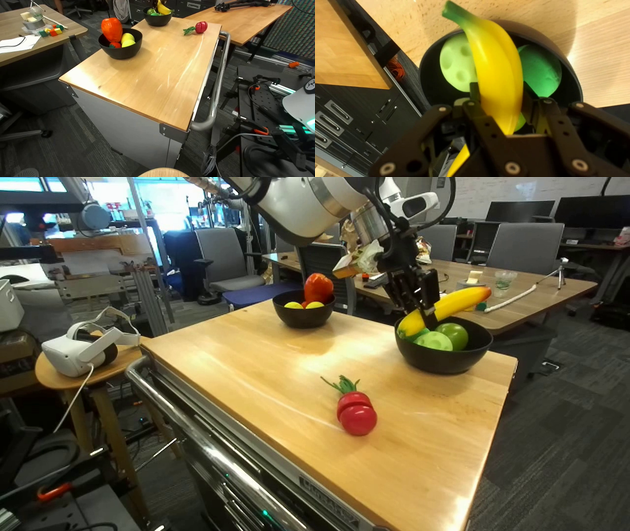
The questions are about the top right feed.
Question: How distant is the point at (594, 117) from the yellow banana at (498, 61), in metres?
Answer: Straight line: 0.068 metres.

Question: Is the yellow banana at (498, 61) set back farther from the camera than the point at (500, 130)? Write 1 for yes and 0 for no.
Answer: 1

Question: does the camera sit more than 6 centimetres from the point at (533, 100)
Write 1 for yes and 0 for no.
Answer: 1

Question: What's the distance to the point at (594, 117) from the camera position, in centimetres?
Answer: Somewhere near 10.4 centimetres.

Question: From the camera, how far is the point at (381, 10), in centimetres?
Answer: That's 24.7 centimetres.

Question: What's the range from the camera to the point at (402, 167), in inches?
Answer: Maybe 2.9 inches.

